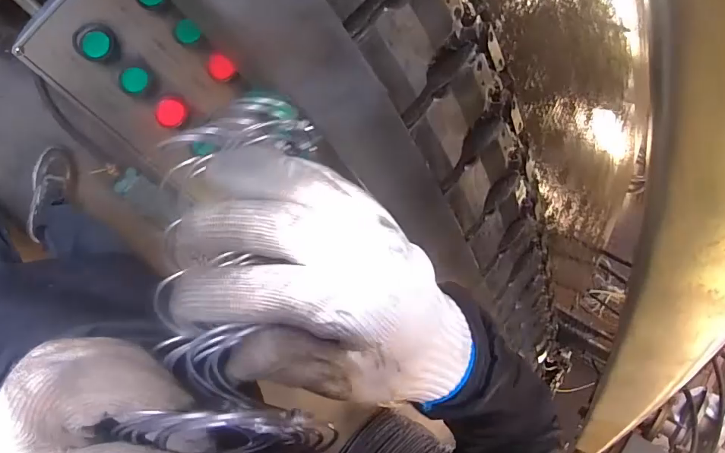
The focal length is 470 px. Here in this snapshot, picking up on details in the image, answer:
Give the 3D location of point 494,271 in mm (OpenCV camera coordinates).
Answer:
(154, 51, 521)

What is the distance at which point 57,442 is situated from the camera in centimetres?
14.7

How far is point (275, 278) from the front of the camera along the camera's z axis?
0.180 metres

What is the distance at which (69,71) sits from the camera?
30.1cm

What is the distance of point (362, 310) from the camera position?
18.4 cm

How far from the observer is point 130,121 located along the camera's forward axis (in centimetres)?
34.9

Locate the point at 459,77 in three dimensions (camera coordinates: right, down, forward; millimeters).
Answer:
(77, -108, 332)

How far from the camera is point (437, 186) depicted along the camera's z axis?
14.38 inches

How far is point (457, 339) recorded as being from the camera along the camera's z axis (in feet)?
0.795

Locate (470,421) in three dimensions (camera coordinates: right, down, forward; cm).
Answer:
(8.9, 14.4, 32.7)

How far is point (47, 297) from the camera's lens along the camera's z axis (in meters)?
0.517

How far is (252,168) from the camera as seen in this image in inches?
7.92
